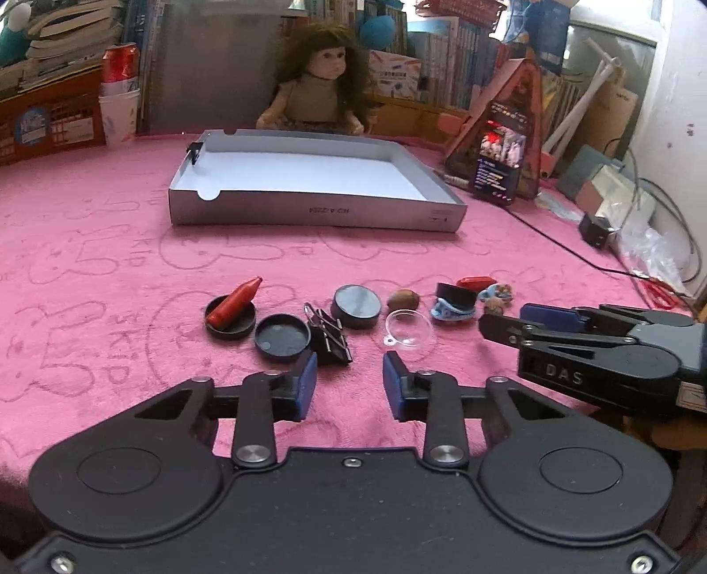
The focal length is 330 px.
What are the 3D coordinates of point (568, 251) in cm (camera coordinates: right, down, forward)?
(31.2, -3.9, 40.3)

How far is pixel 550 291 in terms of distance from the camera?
0.306 metres

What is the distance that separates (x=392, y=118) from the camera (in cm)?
63.1

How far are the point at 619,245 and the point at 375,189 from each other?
447mm

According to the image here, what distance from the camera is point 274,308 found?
0.716ft

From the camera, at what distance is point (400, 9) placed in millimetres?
569

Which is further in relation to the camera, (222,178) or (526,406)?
(222,178)

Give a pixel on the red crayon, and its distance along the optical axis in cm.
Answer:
(234, 300), 19.4 cm

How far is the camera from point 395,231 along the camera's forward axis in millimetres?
333

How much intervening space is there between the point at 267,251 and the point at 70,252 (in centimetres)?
18.9

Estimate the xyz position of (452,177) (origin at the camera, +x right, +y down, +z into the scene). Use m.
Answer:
(0.159, -0.161, 0.492)

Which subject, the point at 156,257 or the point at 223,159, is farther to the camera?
the point at 223,159

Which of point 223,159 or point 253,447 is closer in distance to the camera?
point 253,447

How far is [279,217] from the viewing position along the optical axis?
0.293 metres

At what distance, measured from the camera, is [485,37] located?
58.7 cm

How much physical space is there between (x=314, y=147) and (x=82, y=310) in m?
0.399

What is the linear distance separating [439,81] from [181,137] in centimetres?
54.5

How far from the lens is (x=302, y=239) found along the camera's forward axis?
289mm

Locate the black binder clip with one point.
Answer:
[329,338]
